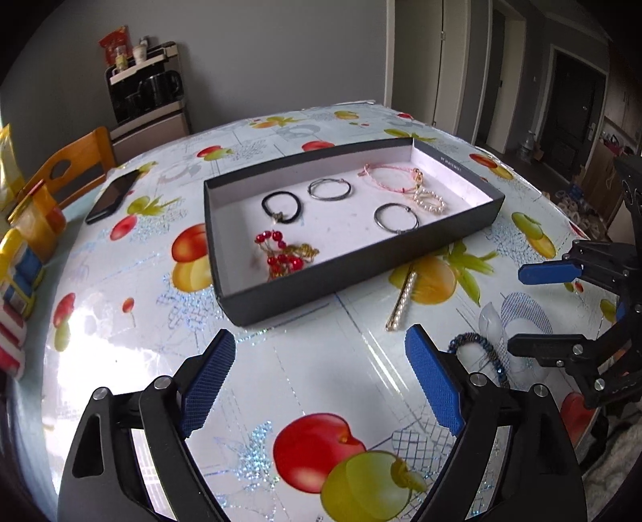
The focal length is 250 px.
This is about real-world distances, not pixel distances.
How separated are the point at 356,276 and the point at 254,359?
0.096 meters

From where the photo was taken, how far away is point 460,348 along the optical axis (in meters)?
0.152

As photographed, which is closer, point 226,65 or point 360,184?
point 360,184

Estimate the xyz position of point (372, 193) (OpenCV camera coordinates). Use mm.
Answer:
(60, -84, 275)

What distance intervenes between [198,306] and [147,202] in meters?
0.247

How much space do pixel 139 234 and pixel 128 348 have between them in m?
0.166

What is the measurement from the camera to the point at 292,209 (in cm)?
26.0

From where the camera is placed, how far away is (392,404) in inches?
5.22

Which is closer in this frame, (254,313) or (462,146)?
(254,313)

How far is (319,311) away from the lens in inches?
7.12

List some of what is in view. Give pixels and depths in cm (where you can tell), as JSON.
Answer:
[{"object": "long pearl-studded gold hair clip", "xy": [401, 301], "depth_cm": 17.9}, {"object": "black elastic hair tie", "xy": [281, 206]}, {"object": "pearl-and-gold bracelet", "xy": [430, 200]}, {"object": "dark flat phone", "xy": [112, 196]}, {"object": "white floor", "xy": [307, 351], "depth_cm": 16.0}, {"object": "pink cord bracelet", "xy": [391, 178]}]

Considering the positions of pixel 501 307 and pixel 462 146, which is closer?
pixel 501 307

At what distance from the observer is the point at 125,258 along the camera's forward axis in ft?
0.745

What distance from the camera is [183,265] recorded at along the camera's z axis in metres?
0.217

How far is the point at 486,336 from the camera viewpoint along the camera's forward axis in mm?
156

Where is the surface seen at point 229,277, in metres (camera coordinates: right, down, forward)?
(-0.079, 0.010, 0.202)

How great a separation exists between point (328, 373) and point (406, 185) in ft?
0.800

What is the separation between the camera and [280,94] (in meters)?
1.176
